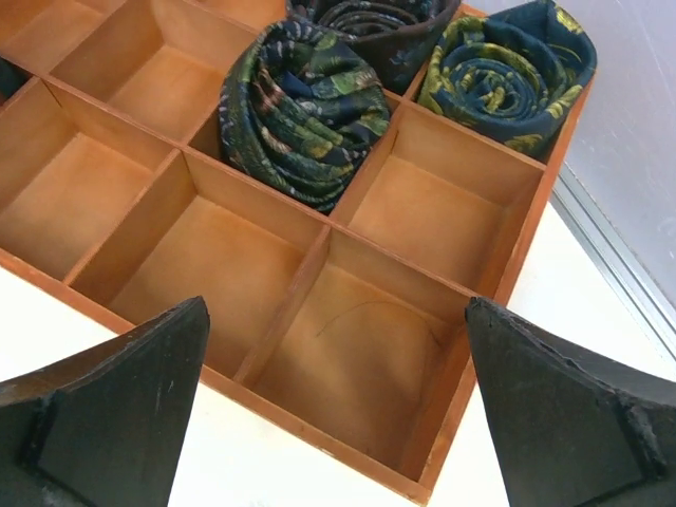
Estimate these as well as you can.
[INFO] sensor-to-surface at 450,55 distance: 25.9 centimeters
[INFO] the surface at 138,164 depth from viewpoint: 26.5 centimeters
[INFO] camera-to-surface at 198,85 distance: 29.0 centimeters
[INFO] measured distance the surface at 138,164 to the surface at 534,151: 22.2 centimeters
